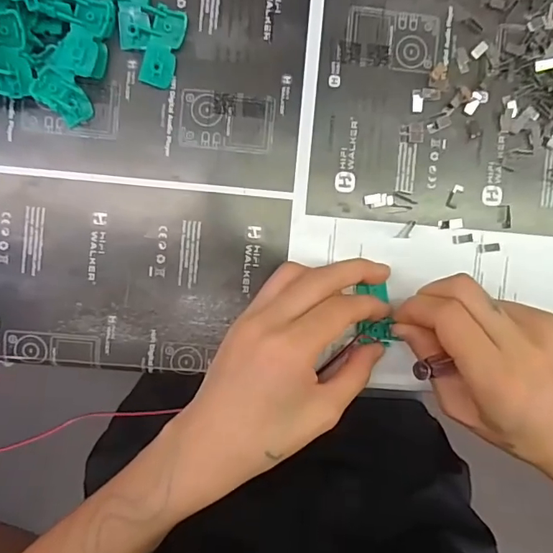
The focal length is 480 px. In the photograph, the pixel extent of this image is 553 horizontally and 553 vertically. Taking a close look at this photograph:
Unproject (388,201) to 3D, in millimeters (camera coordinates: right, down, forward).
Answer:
(67, -45, 294)

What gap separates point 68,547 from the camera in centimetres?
27.8

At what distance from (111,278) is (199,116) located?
0.358 ft

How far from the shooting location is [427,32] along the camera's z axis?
29.1cm

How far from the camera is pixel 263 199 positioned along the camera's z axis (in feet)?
0.948

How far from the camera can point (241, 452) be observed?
23.9 cm

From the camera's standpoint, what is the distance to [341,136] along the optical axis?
11.45 inches

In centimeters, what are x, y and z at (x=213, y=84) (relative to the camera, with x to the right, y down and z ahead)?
(-3.8, -11.4, 28.1)

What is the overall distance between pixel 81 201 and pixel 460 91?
0.771 ft

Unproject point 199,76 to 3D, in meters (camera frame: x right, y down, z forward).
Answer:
(-0.045, -0.118, 0.281)

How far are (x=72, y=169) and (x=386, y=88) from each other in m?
0.191

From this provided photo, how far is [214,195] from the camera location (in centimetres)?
28.4

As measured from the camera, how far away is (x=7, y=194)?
0.276 m

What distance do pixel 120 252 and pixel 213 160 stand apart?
0.255 feet

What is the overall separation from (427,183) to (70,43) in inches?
8.63

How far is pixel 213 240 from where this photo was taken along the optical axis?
0.943ft

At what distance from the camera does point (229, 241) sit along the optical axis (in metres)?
0.288

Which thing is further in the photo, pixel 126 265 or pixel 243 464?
pixel 126 265

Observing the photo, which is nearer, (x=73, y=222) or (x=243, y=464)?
(x=243, y=464)

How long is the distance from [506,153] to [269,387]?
8.02 inches

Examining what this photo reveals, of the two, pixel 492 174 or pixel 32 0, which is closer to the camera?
pixel 32 0
